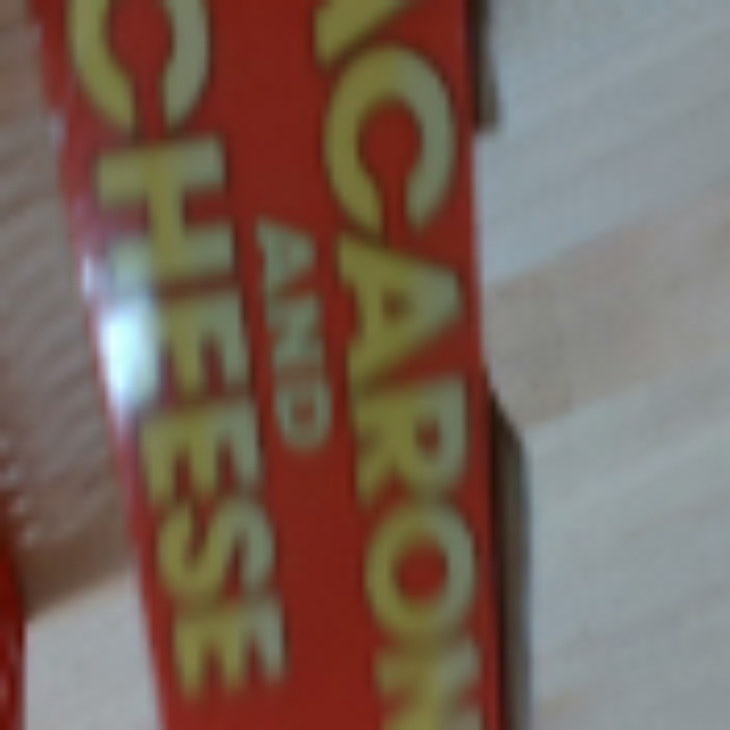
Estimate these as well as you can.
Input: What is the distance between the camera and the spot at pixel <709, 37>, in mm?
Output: 242 mm
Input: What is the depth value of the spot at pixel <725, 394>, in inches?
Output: 11.0 in
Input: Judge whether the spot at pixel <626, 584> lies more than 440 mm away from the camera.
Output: No
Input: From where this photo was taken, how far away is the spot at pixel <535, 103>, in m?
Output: 0.249 m
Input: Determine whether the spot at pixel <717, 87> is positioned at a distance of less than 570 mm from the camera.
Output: Yes
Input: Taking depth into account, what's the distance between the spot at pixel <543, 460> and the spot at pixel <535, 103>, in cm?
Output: 7.9 cm
